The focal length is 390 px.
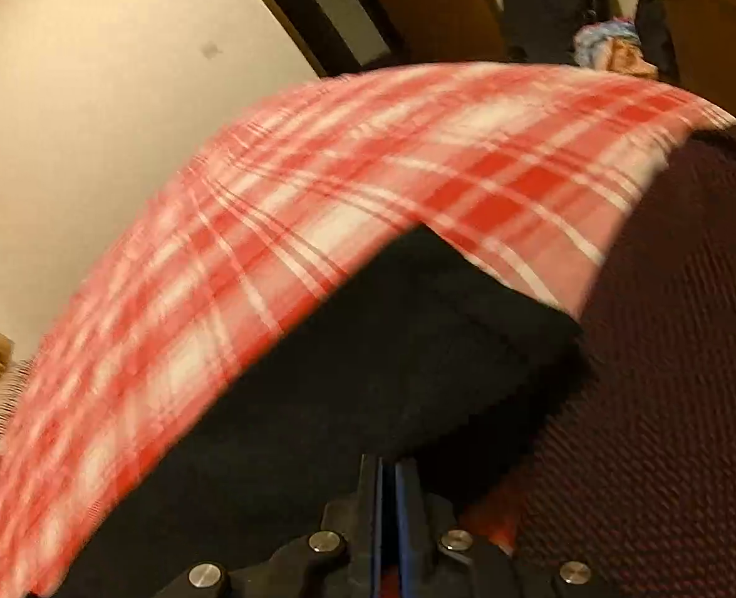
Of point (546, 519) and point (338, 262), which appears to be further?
point (338, 262)

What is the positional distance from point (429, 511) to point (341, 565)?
0.028m

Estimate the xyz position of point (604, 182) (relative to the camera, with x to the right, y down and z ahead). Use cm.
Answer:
(13.8, -7.6, 19.4)

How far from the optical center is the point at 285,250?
33.3cm

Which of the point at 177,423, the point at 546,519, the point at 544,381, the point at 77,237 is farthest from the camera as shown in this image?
the point at 77,237

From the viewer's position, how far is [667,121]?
0.677 ft

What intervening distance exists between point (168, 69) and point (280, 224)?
217.3 centimetres

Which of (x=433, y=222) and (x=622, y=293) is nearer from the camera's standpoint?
(x=622, y=293)

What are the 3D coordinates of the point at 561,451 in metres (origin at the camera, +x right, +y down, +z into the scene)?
(0.069, 0.052, 0.118)

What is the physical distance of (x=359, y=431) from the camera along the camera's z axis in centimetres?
14.9

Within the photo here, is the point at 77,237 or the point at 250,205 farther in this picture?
the point at 77,237

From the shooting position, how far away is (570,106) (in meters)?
0.272

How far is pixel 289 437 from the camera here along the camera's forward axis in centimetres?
16.5

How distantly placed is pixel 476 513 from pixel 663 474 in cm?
7.0

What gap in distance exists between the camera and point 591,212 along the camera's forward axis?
0.183m

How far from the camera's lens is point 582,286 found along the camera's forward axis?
0.515ft

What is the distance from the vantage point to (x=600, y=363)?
0.132 m

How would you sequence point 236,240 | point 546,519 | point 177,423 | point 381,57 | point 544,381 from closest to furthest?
1. point 546,519
2. point 544,381
3. point 177,423
4. point 236,240
5. point 381,57

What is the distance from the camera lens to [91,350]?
557mm

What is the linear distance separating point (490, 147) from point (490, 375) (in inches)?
8.31

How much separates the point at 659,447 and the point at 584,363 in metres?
0.047

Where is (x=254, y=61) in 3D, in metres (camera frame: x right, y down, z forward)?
(-0.691, -1.488, 1.986)

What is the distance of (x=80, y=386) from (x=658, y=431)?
0.694 meters
